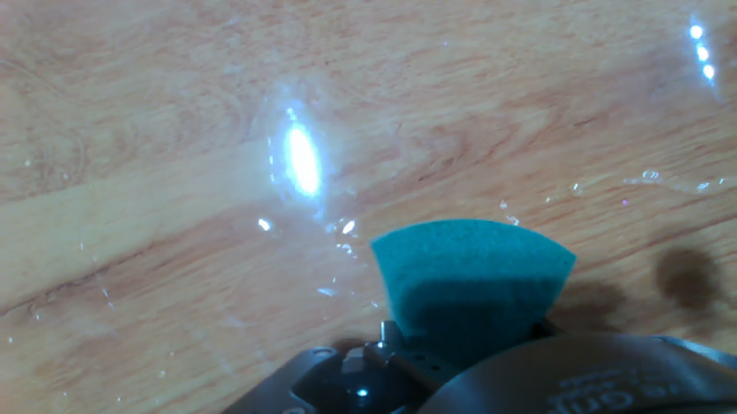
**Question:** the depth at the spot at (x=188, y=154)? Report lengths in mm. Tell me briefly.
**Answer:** The distance between the lens and the spot at (x=188, y=154) is 227 mm.

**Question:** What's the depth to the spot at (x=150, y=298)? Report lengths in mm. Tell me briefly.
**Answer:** In camera coordinates, the spot at (x=150, y=298) has a depth of 225 mm.

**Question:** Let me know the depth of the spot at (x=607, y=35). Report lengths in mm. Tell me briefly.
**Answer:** Along the camera's viewing axis, the spot at (x=607, y=35) is 233 mm out.

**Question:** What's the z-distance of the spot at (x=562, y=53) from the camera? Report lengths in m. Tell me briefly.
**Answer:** Relative to the camera, the spot at (x=562, y=53) sits at a depth of 0.232 m.

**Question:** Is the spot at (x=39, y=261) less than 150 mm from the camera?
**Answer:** No.

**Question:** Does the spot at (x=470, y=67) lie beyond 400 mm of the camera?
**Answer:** No.

